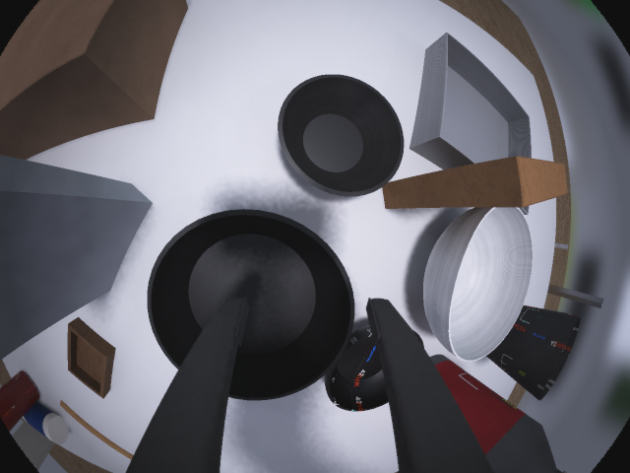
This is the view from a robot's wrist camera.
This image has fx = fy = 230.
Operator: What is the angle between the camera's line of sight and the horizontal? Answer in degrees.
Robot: 76°
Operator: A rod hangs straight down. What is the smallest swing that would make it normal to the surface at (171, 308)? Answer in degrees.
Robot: 70°
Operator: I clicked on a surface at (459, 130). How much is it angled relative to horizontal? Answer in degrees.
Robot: 0°
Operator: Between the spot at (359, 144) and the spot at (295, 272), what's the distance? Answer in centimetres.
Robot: 10 centimetres
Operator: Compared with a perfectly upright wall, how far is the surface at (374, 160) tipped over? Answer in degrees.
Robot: 35°
